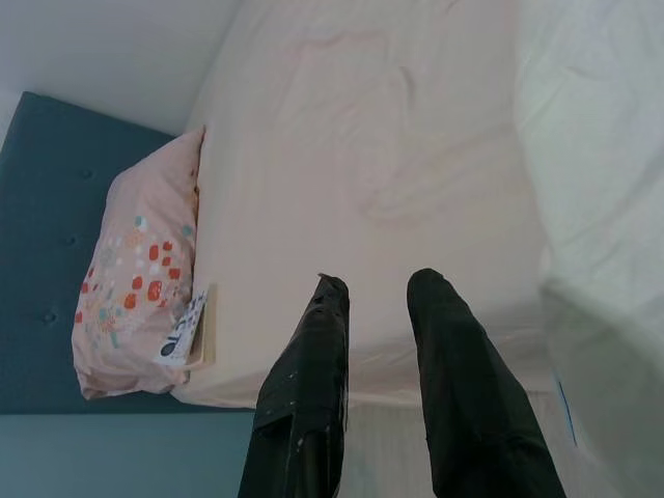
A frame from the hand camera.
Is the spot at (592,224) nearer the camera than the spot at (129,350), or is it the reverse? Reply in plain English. Going with the spot at (592,224).
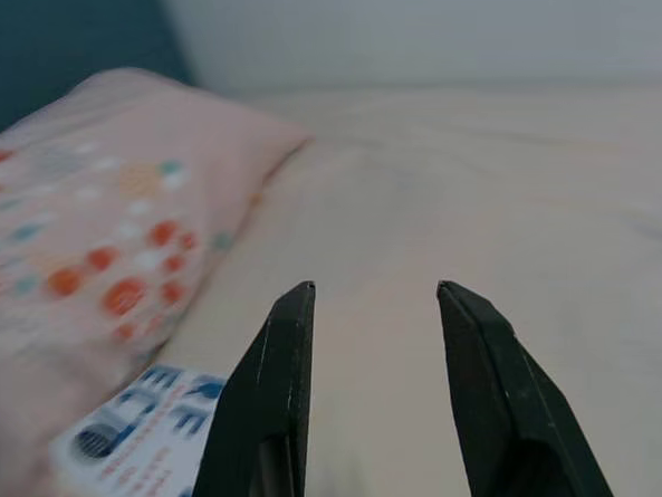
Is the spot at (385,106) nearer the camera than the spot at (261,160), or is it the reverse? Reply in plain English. Going with the spot at (261,160).
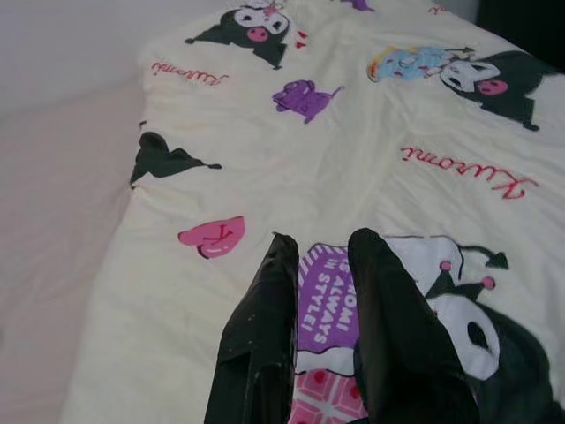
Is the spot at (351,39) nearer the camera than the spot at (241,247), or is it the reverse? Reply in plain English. Going with the spot at (241,247).
